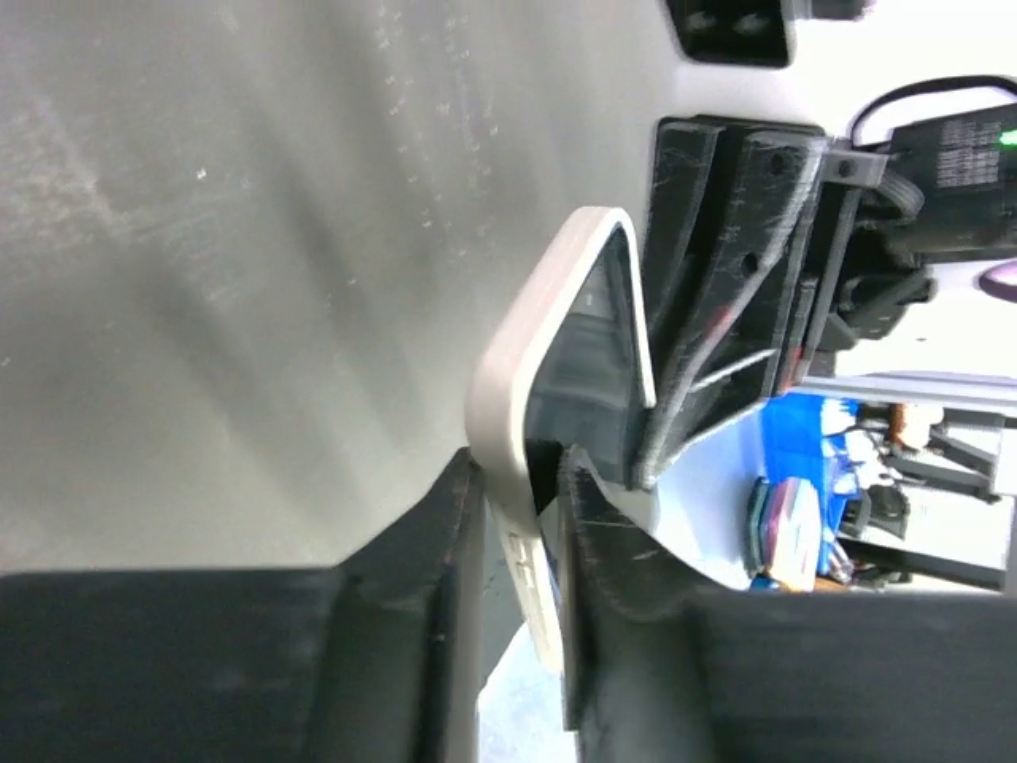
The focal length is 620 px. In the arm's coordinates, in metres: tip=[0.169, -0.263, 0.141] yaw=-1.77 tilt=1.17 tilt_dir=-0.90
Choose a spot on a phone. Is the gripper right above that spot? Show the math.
Phone: pixel (563, 377)
Going straight down, the gripper lands at: (225, 419)
Error right in the picture ≈ 0.007 m
Error up in the picture ≈ 0.020 m
Picture right, in the arm's axes = (cos(yaw), sin(yaw)) = (cos(-1.77), sin(-1.77)) = (-0.198, -0.980)
Picture up, in the arm's axes = (-sin(yaw), cos(yaw)) = (0.980, -0.198)
Move = error right × picture right + error up × picture up = 0.007 × (-0.198, -0.980) + 0.020 × (0.980, -0.198) = (0.018, -0.011) m
New position = tip + move = (0.169, -0.263) + (0.018, -0.011) = (0.187, -0.274) m
Length of the move = √(0.018² + (-0.011)²) = 0.021 m
Lined up (within 0.02 m)? 0.021 ≥ 0.02, so no
